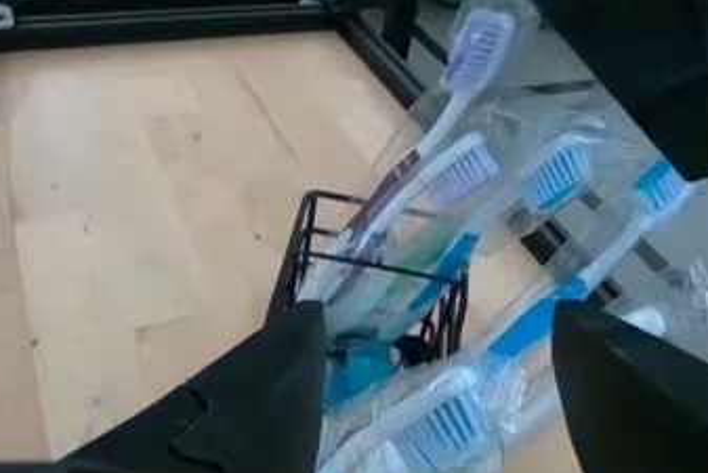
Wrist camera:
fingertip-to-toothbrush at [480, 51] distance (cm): 13.8
